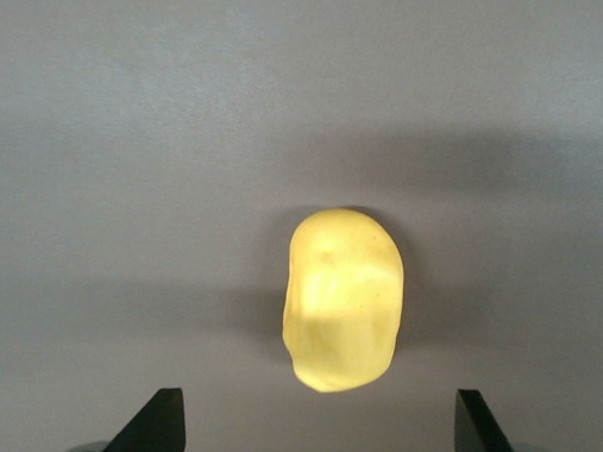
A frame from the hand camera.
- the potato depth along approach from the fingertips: 4.6cm
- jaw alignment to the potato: 0.7cm right, then 3.4cm up
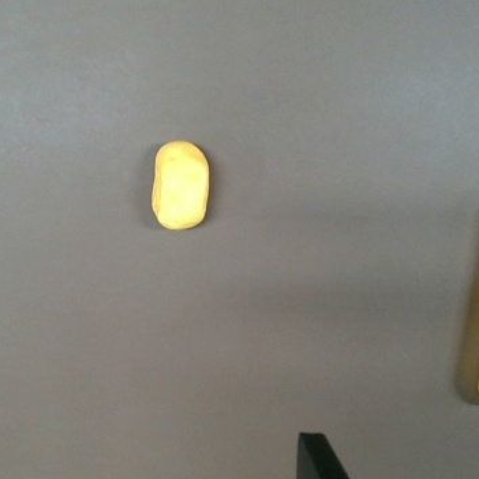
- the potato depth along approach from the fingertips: 38.4cm
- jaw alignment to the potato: 1.7cm right, then 11.3cm up
